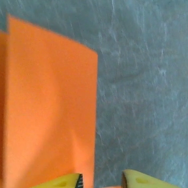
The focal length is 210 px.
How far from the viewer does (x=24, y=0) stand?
134 mm

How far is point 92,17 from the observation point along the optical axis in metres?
0.187

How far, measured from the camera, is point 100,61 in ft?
0.641

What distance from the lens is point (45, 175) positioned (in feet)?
0.431

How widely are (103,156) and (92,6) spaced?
140 mm

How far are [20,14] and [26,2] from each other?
0.010 meters

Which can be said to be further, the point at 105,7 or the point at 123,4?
the point at 123,4

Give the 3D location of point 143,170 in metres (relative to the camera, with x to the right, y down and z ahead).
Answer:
(0.065, 0.102, 0.267)

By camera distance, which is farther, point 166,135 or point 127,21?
point 166,135

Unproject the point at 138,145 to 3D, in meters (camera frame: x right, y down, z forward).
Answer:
(0.057, 0.066, 0.257)

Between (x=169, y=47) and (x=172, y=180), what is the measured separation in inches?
9.21

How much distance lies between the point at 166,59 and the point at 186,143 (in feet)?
0.665

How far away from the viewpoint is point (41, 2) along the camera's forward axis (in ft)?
0.473

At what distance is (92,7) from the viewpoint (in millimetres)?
187

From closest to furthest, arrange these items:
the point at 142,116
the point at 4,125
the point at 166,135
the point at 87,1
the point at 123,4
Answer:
the point at 4,125, the point at 87,1, the point at 123,4, the point at 142,116, the point at 166,135

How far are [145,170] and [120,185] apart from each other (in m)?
0.066

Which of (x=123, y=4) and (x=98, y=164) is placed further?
(x=123, y=4)

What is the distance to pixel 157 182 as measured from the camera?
0.250 ft

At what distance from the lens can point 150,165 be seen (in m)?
0.284

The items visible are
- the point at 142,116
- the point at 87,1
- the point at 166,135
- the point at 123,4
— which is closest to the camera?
the point at 87,1

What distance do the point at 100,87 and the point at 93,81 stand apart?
2.1 cm

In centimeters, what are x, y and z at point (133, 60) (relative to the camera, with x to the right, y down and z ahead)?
(4.6, -4.0, 24.4)

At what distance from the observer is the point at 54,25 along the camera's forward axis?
0.502 feet
